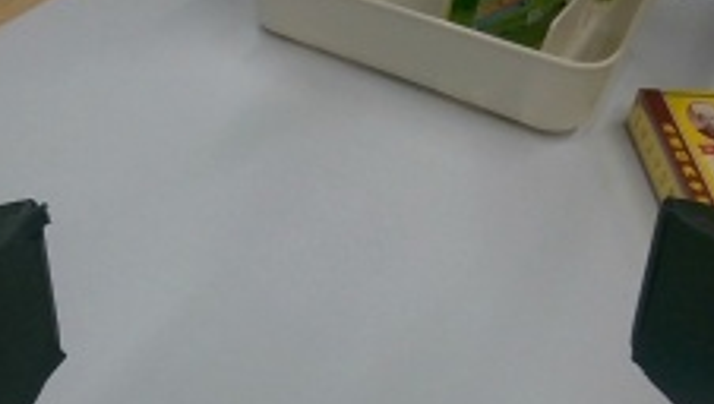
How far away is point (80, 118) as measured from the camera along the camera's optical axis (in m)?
0.372

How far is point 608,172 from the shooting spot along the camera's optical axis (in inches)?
14.77

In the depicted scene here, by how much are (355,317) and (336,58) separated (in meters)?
0.199

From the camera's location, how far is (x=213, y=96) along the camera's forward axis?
0.396 meters

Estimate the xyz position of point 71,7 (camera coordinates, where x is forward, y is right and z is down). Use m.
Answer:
(0.458, -0.192, -0.130)

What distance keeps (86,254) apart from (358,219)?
12.8 cm

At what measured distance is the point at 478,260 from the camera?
321mm

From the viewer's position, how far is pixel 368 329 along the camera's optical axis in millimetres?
286

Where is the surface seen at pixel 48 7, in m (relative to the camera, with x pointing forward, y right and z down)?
(0.457, -0.207, -0.130)

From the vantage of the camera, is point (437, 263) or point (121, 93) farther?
point (121, 93)

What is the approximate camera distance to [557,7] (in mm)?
411

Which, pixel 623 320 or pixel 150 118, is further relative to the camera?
pixel 150 118

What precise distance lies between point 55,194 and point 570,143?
273 millimetres

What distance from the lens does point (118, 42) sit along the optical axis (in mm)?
431

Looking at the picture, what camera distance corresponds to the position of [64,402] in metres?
0.247

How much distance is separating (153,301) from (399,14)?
203mm

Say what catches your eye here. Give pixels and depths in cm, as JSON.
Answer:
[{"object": "basket", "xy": [456, 48], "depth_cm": 37.8}]

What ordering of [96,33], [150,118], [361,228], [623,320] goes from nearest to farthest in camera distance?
[623,320]
[361,228]
[150,118]
[96,33]
